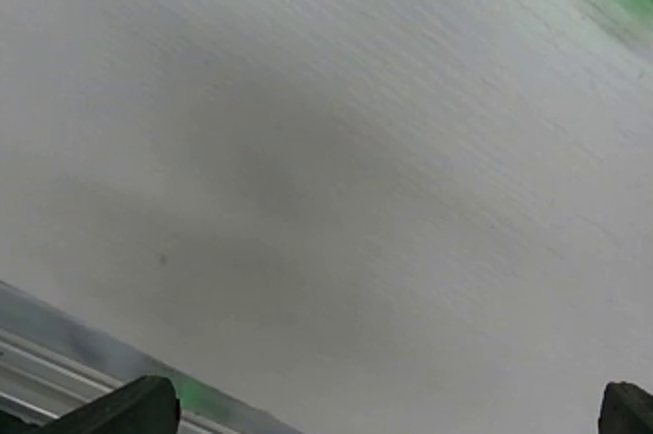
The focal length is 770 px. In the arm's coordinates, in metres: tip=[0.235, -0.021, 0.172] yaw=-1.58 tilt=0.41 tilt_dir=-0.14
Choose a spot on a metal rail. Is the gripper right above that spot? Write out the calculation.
Metal rail: at (20, 356)
Where the gripper would land: (378, 155)
Offset right in the image ≈ -0.169 m
Offset up in the image ≈ -0.097 m
Image right, in the arm's axes = (cos(yaw), sin(yaw)) = (cos(-1.58), sin(-1.58)) = (-0.009, -1.000)
Image up, in the arm's axes = (-sin(yaw), cos(yaw)) = (1.000, -0.009)
Move = offset right × image right + offset up × image up = -0.169 × (-0.009, -1.000) + (-0.097) × (1.000, -0.009) = (-0.095, 0.170) m
Target = tip + move = (0.235, -0.021) + (-0.095, 0.170) = (0.140, 0.149) m
Distance to move = √((-0.095)² + 0.170²) = 0.195 m
Lined up (within 0.02 m)? 0.195 ≥ 0.02, so no
